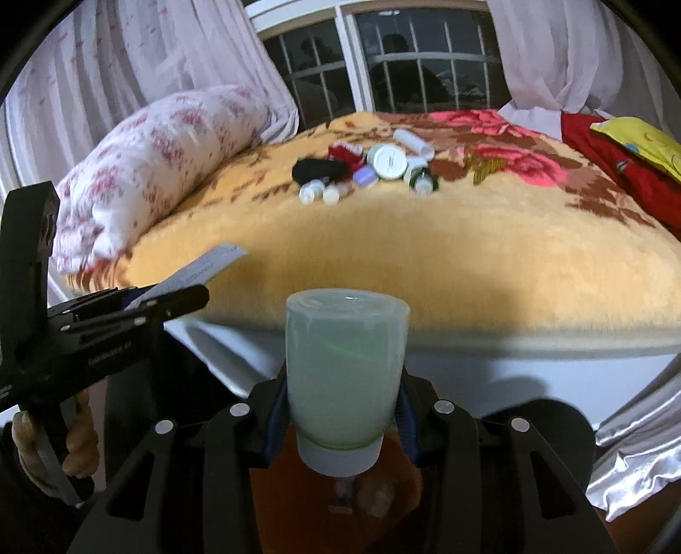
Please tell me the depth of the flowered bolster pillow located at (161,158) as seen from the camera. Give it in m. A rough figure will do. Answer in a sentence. Along the camera's viewing axis, the flowered bolster pillow located at (161,158) is 0.36 m out.
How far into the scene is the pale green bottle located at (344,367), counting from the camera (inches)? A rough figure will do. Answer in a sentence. The pale green bottle located at (344,367) sits 3 in from the camera.
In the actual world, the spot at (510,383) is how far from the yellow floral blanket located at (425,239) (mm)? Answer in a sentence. The yellow floral blanket located at (425,239) lies at a distance from the spot at (510,383) of about 206 mm.
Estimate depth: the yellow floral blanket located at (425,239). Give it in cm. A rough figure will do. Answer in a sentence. The range from the camera to the yellow floral blanket located at (425,239) is 18 cm.
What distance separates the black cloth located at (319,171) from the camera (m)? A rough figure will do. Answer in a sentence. Measured from the camera, the black cloth located at (319,171) is 0.34 m away.
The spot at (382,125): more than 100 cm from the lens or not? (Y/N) N
